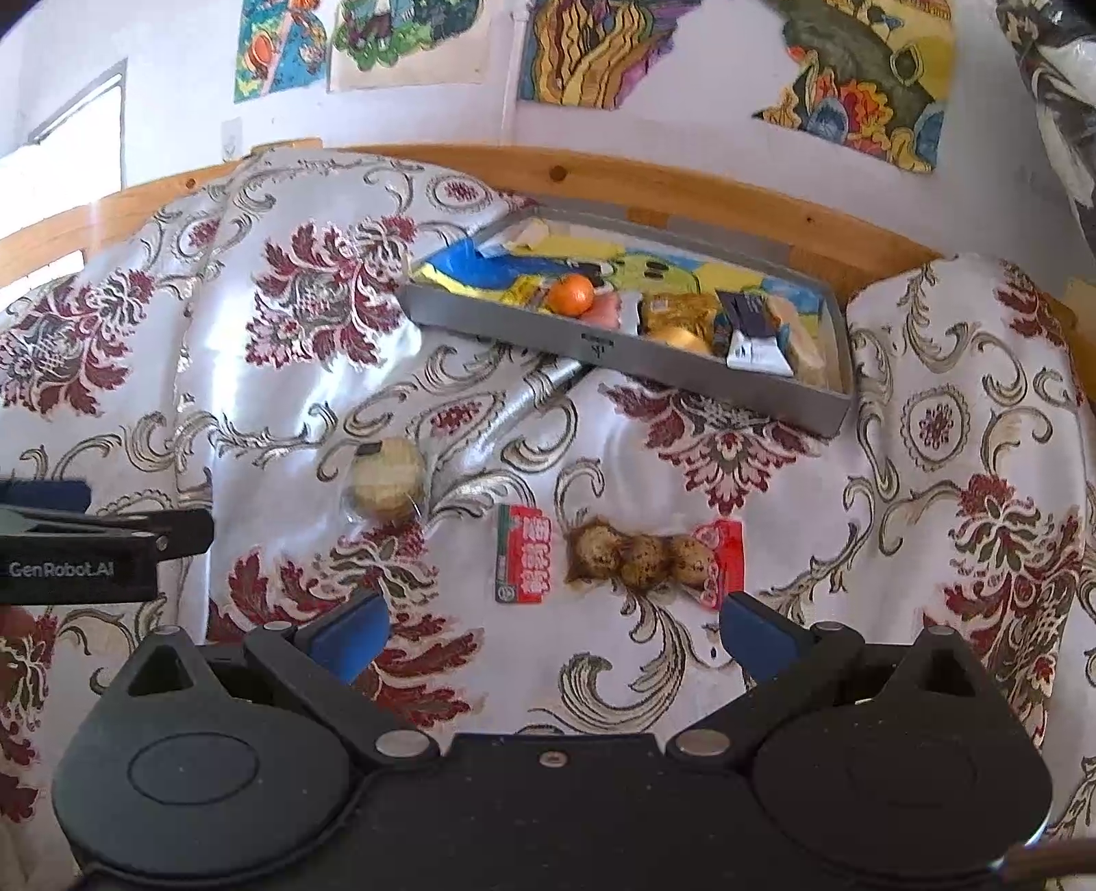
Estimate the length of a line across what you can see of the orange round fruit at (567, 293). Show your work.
Real size ≈ 3.5 cm
Edge pixels: (549, 289), (593, 299)
Size in pixels = √((593 - 549)² + (299 - 289)²) = 45 px
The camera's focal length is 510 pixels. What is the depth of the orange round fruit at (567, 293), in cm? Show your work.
Depth = focal length · real size / size in pixels = 510 · 3.5 / 45 = 39.7 cm
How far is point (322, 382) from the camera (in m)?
0.355
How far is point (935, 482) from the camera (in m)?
0.272
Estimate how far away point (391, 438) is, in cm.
30.8
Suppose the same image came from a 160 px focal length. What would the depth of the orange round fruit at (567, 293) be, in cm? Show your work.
Depth = focal length · real size / size in pixels = 160 · 3.5 / 45 = 12.4 cm
